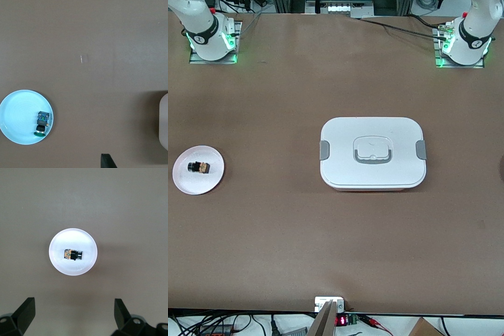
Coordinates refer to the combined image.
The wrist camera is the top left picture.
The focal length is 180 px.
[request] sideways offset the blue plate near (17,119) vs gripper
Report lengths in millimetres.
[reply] 139 to the left
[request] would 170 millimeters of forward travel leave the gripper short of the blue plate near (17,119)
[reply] yes
